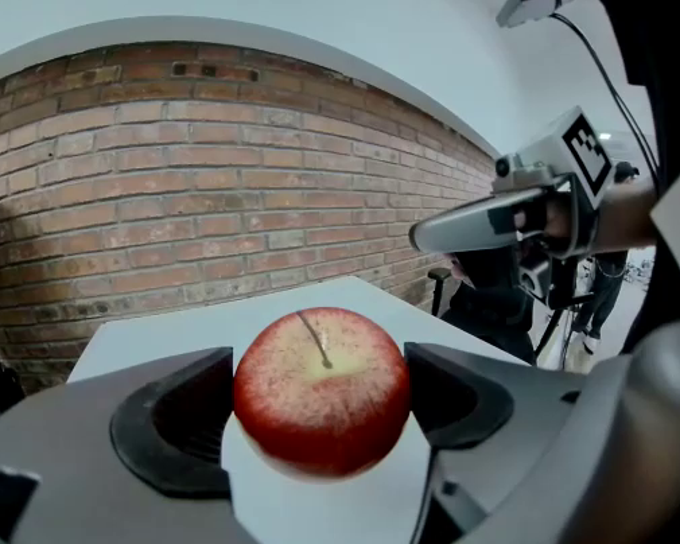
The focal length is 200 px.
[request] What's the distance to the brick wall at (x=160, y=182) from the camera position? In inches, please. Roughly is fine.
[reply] 13 inches
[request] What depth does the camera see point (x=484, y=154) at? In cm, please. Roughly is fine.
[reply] 122 centimeters
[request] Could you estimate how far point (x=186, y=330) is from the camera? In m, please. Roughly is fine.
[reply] 0.38 meters
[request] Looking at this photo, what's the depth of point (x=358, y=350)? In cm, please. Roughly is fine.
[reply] 9 centimeters
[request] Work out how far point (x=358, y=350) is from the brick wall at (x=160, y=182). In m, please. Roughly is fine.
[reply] 0.52 meters
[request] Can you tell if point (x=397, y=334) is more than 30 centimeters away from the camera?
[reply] Yes
